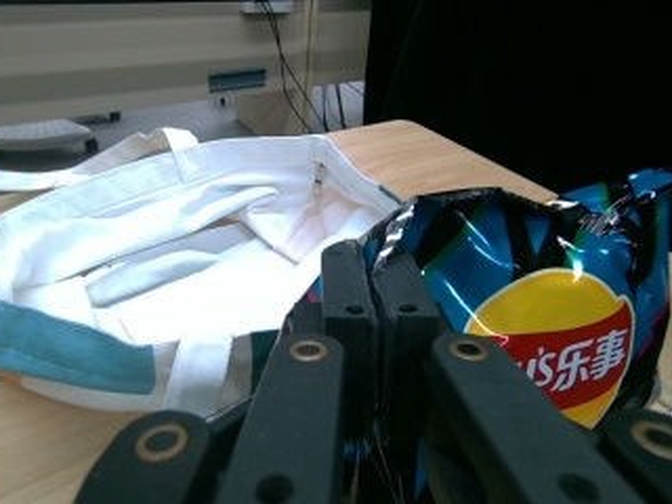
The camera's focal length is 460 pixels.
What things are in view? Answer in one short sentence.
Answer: A black gripper, a shiny snack packet, a white and teal tote bag, a wooden table and some cables are in view.
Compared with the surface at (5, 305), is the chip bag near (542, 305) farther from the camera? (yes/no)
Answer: No.
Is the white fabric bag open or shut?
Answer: Open
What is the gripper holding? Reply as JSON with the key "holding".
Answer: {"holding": "chip bag"}
